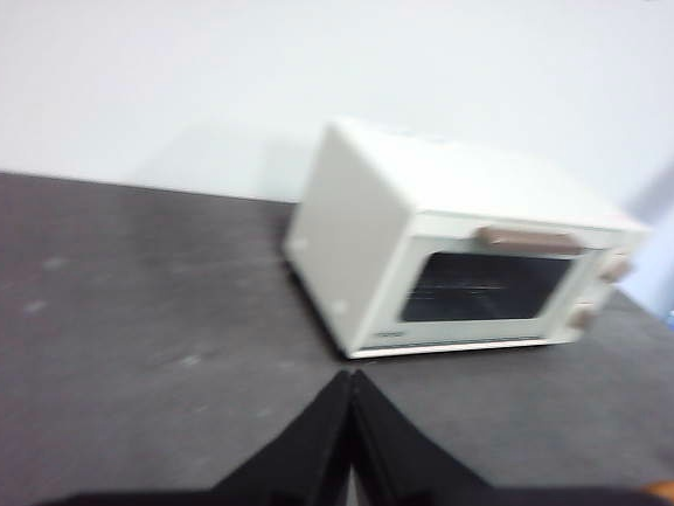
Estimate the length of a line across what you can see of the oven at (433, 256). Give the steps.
True size ≈ 39.3 cm
Endpoints: (289, 226), (609, 293)
Apparent size = sqrt((609 - 289)^2 + (293 - 226)^2) = 327 px
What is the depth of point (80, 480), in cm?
35.4
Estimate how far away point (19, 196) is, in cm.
59.9
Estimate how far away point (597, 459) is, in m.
0.54
